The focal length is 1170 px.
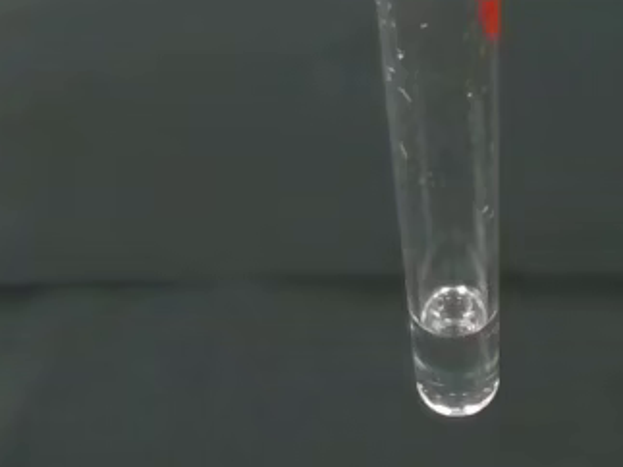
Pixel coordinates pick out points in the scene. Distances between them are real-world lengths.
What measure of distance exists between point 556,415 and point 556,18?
26.2 cm

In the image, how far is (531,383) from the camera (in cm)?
46.0

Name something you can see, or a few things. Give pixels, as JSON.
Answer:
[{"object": "test tube", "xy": [436, 112]}]

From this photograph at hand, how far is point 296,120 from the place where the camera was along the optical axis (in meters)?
0.606

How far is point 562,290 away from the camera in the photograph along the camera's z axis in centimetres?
49.1

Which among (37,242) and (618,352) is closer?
(618,352)

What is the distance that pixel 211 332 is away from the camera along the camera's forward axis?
508mm

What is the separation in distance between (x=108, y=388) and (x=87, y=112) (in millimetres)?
201

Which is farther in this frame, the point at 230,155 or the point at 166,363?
the point at 230,155

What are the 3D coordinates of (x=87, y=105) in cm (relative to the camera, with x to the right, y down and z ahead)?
(-12.3, -7.1, 64.8)

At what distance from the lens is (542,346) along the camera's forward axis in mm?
472

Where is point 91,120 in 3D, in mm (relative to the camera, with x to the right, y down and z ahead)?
(-119, -61, 637)

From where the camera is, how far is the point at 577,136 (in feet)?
1.838

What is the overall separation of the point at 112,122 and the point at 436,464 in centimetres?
28.6

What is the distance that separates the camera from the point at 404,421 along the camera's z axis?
1.499ft

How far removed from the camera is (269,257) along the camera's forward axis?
535mm

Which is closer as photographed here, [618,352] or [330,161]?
[618,352]

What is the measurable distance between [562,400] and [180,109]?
0.276 m
